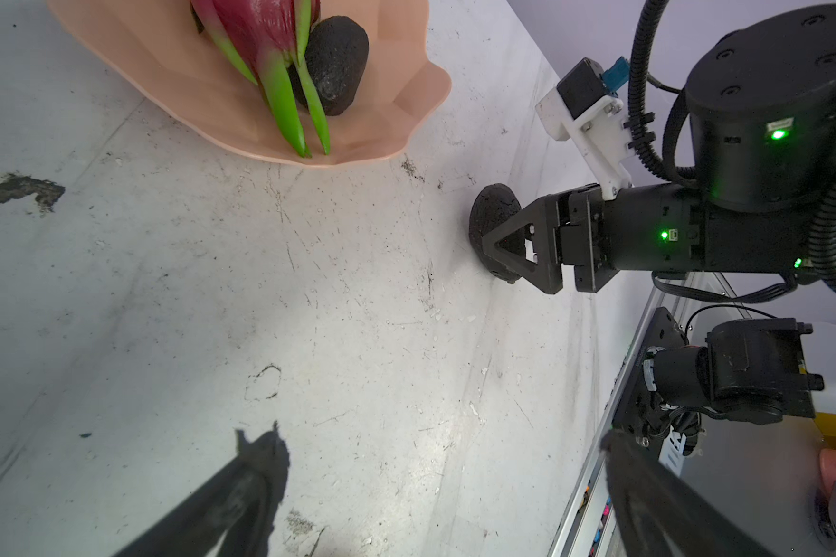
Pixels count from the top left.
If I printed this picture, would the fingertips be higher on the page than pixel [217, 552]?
yes
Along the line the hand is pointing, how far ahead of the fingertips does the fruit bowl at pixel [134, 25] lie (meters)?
0.183 m
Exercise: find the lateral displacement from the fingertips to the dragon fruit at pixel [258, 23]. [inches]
left: 4.9 in
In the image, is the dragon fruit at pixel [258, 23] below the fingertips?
no
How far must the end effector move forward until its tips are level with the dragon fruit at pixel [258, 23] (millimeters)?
189 mm
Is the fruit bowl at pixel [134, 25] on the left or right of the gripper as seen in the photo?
left
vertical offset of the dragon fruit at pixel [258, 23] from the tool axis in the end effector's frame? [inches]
up: 5.0 in
